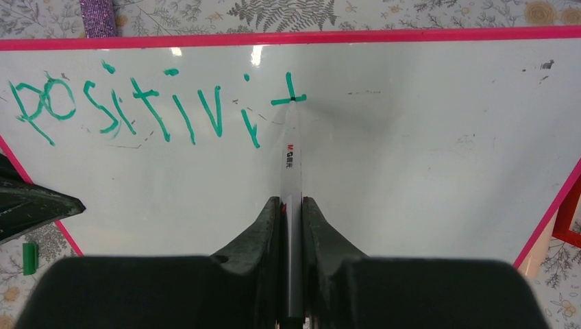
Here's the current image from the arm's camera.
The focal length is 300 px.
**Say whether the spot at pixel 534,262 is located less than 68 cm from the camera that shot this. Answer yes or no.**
yes

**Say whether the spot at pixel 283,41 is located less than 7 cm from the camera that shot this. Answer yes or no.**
no

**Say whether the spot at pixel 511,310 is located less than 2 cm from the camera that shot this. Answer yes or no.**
no

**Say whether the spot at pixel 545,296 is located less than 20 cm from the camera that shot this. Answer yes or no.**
no

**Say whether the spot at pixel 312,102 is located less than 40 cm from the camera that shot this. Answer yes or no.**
yes

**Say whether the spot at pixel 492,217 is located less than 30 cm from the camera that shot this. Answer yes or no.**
yes

